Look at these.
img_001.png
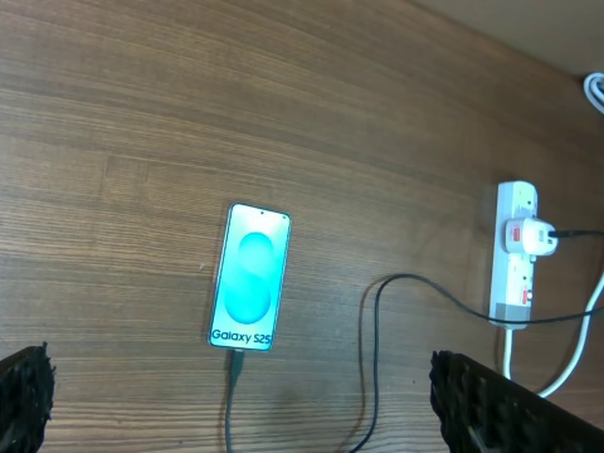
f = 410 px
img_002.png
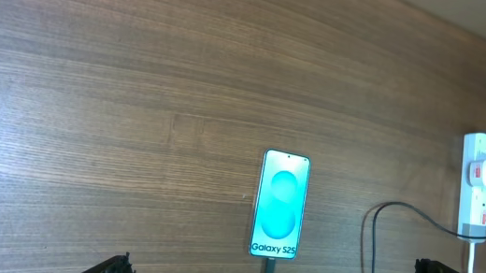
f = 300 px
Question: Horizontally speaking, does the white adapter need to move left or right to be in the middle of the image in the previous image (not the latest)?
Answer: left

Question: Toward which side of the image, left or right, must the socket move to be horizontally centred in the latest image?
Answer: left

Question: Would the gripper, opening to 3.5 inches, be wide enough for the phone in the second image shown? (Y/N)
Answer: Y.

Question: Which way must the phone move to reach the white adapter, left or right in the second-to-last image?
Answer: right

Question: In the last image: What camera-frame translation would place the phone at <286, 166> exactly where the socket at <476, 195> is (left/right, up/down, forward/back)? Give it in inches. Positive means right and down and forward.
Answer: (14.0, 2.1, 5.2)

